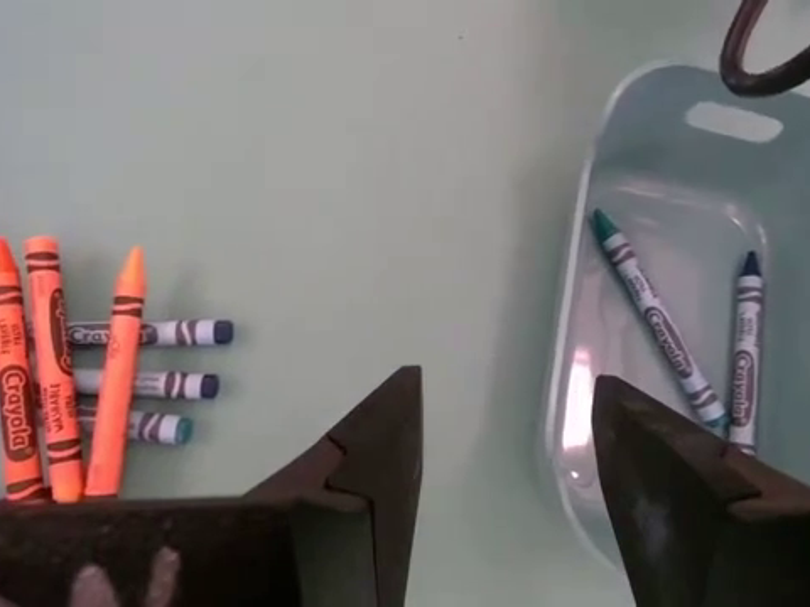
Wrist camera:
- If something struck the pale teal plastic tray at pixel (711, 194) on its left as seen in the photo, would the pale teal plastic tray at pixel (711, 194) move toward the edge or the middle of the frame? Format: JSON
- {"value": "the edge"}
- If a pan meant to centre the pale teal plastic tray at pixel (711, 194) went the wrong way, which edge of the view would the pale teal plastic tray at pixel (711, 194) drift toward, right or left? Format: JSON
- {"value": "right"}
